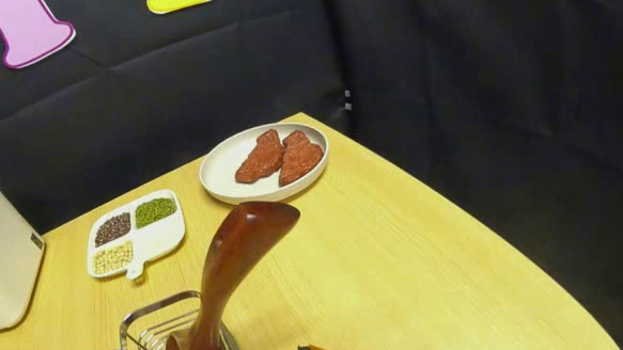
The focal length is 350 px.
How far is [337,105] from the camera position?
868 mm

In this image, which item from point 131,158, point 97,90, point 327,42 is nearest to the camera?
point 97,90

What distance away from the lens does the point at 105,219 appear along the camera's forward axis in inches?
18.05

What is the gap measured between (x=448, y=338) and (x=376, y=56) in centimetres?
67.8

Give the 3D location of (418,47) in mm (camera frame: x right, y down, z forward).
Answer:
(247, -304, 660)

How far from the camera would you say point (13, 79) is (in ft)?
1.378

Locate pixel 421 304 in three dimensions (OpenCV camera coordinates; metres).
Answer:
(0.106, 0.123, 0.273)

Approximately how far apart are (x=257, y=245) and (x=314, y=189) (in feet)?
0.984

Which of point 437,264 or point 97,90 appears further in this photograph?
point 97,90

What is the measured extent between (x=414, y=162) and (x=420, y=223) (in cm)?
49.2

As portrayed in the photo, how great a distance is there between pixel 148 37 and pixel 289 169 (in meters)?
0.407

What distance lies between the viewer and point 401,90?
0.747 meters

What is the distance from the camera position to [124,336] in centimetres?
18.2

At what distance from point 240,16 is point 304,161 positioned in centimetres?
42.0

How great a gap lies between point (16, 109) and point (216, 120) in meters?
0.416

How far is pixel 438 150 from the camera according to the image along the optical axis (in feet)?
2.472

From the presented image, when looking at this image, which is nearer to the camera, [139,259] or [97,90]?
[139,259]

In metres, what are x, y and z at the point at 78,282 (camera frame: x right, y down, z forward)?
(-0.308, 0.166, 0.359)

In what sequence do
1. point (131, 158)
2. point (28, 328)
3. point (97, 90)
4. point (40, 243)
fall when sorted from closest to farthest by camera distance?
point (28, 328)
point (40, 243)
point (97, 90)
point (131, 158)

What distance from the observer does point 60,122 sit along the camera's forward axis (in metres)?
0.507

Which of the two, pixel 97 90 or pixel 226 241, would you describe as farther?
pixel 97 90

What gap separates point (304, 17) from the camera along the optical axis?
2.379ft

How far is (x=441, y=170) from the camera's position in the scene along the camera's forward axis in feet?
2.527
